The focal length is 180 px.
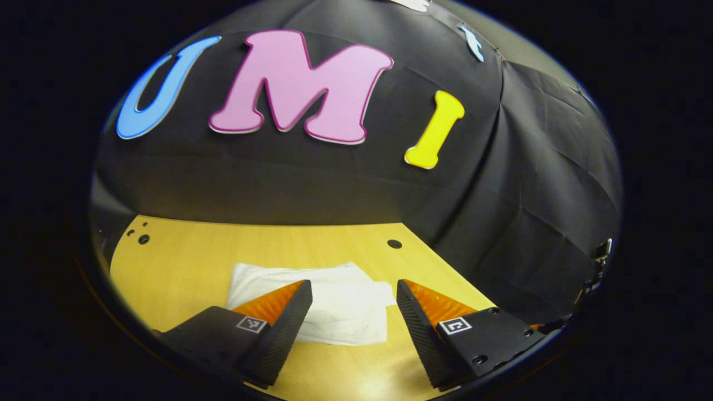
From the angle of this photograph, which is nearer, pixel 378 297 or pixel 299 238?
pixel 378 297

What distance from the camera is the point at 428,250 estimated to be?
61.9cm

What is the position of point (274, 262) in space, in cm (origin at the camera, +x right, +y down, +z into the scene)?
(-20.0, 16.3, 38.4)

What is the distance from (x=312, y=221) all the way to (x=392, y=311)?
369mm

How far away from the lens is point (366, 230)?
0.641 meters

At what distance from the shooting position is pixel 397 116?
0.387 metres

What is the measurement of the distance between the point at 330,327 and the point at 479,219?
738mm

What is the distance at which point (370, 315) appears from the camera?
11.73 inches

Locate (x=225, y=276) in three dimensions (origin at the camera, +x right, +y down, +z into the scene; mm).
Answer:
(-291, 184, 285)

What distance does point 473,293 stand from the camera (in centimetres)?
42.7

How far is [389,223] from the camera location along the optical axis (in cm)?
69.5

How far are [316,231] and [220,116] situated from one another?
46.0 centimetres

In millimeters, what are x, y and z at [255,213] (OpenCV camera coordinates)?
(-279, 29, 436)

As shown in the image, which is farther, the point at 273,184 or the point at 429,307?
the point at 273,184

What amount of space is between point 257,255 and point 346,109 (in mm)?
446

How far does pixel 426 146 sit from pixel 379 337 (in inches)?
22.12

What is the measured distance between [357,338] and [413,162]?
529 mm

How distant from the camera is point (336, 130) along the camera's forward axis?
1.198 feet

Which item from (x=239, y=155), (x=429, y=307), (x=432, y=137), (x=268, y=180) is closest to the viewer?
(x=429, y=307)

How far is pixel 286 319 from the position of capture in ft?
0.257

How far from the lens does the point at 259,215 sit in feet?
1.468

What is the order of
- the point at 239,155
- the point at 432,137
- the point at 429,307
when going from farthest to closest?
the point at 432,137 → the point at 239,155 → the point at 429,307

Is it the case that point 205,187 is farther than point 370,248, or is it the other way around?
point 370,248
